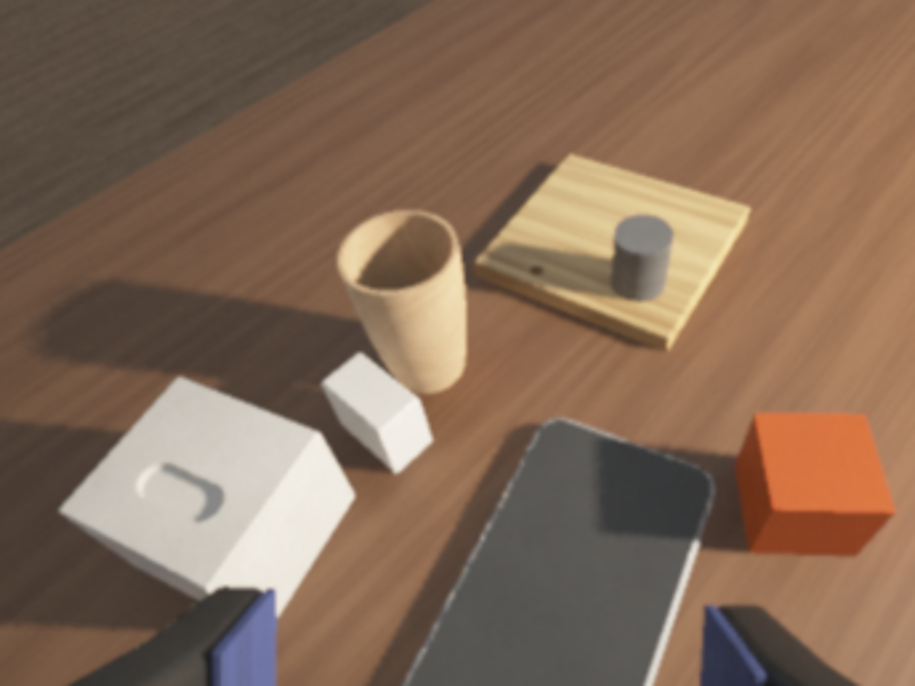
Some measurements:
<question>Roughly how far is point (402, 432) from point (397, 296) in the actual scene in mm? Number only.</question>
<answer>58</answer>
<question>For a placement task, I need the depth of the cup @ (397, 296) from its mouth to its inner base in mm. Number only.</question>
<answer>67</answer>
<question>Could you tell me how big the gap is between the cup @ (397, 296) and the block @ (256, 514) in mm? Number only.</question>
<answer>50</answer>
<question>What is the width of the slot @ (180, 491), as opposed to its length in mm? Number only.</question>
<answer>15</answer>
